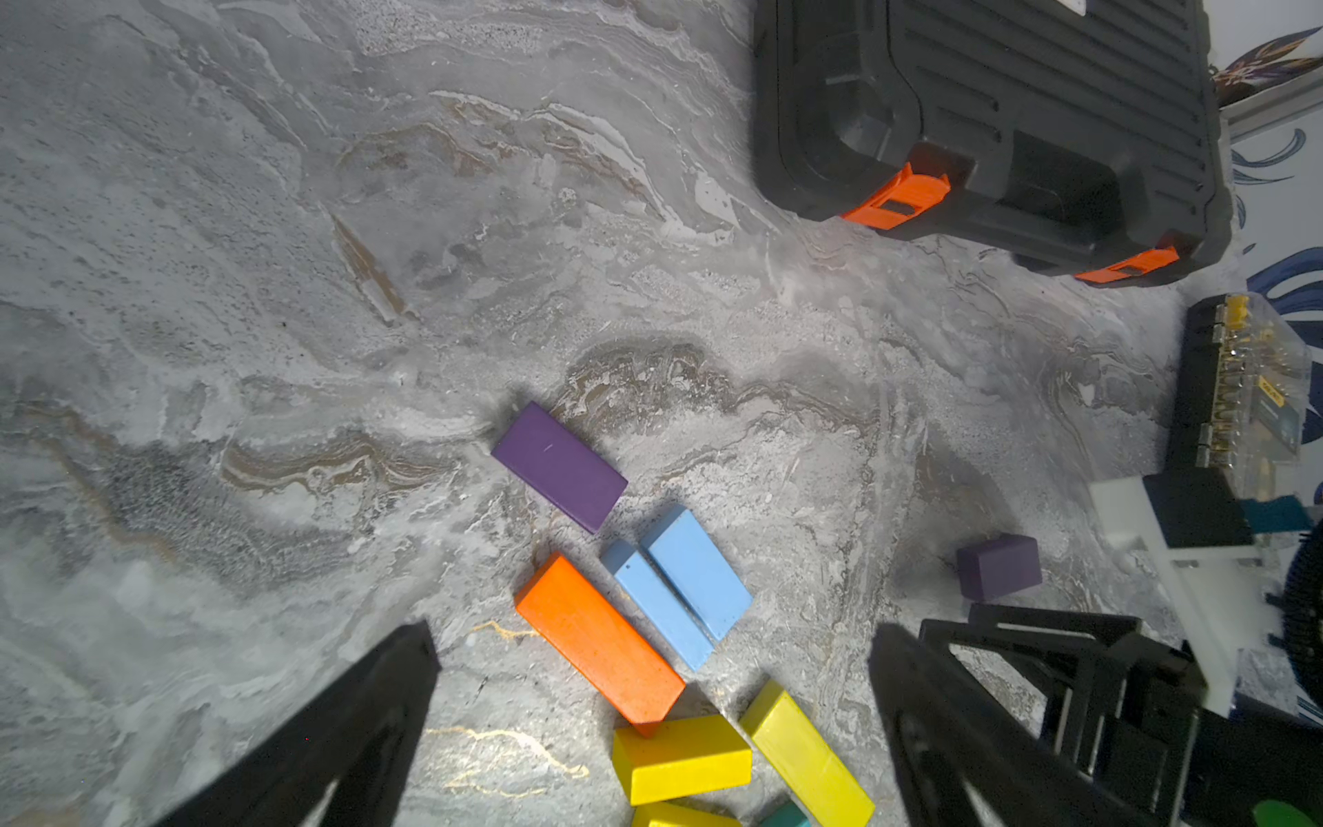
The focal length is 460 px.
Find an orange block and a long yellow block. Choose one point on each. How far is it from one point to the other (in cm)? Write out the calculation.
Orange block: pixel (567, 610), depth ≈ 20.9 cm
Long yellow block: pixel (783, 733), depth ≈ 24.1 cm
Difference in the image plane ≈ 13.0 cm
Depth difference = 24.1 − 20.9 = 3.2 cm
Straight-line distance = √(difference in the image plane² + depth difference²) = √(13.0² + 3.2²) = 13.4 cm
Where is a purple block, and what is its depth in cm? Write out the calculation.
Pixel: (539, 449)
Edges: (511, 427), (612, 507)
Apparent size = √((612 − 511)² + (507 − 427)²) = 129 px
Real size ≈ 5.9 cm
Distance from the camera = focal length × real size / apparent size = 460 × 5.9 / 129 = 21.0 cm
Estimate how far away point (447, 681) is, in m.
0.203
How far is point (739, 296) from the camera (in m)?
0.275
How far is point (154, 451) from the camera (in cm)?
17.7
